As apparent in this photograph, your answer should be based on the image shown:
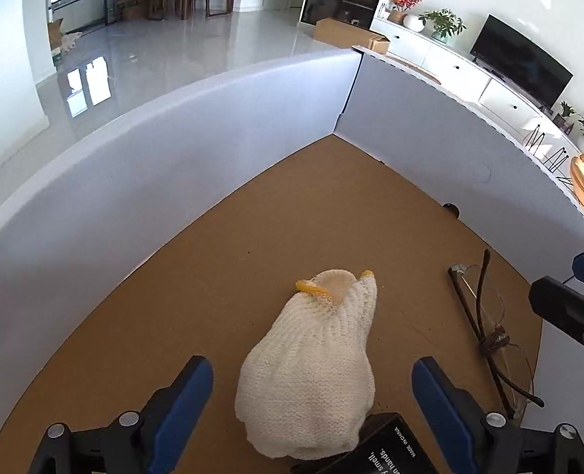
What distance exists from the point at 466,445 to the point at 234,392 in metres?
0.11

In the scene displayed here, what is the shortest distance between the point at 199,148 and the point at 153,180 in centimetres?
3.3

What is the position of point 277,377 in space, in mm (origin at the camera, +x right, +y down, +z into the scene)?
(-6, 54, 101)

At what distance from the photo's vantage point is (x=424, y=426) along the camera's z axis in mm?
127

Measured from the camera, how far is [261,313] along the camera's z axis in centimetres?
15.9

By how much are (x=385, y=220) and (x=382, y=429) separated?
157mm

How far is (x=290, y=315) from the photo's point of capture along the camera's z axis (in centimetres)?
13.3

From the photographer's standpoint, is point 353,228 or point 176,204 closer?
point 176,204

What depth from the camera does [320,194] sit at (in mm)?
223

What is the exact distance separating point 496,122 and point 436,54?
0.81 metres

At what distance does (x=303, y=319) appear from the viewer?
0.13 m

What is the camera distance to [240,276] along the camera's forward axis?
171mm

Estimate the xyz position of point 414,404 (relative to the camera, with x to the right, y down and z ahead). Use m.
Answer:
(0.072, 0.096, 0.136)

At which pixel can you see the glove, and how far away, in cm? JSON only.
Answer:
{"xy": [307, 370], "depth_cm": 10.0}

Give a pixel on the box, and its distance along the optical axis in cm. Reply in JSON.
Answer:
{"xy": [130, 170], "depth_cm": 12.5}

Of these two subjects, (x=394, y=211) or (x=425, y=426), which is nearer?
(x=425, y=426)

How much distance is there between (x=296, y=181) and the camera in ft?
0.75

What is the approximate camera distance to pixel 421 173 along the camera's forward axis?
0.24m

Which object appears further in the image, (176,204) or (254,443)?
(176,204)
